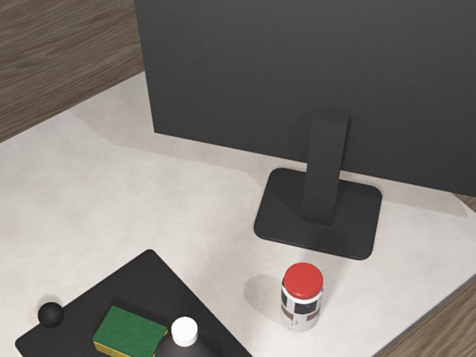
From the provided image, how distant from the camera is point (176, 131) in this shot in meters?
1.229

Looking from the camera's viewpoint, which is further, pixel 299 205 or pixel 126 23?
pixel 126 23

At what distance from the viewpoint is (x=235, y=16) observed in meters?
0.995

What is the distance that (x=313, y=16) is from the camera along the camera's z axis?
0.959 m

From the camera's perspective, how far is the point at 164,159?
1.395 metres

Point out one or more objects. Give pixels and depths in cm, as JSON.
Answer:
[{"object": "monitor", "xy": [320, 101], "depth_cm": 107.9}, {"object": "sponge", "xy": [128, 335], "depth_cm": 111.2}]

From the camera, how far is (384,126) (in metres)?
1.084

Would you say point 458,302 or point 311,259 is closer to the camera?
point 311,259

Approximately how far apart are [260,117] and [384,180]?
0.343 metres

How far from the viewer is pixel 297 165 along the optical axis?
138.2 cm

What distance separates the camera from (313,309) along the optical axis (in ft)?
3.610

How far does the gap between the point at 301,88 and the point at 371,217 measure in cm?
33.9

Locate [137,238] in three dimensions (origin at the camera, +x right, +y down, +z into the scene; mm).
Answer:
(-183, 110, 1278)

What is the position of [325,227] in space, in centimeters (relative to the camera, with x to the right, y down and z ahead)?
(16.0, 8.9, 127.7)

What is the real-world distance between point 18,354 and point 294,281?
0.468 meters

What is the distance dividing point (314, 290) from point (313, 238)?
206 mm

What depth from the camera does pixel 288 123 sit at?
113.7 centimetres

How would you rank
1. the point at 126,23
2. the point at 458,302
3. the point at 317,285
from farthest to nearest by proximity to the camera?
the point at 126,23
the point at 458,302
the point at 317,285
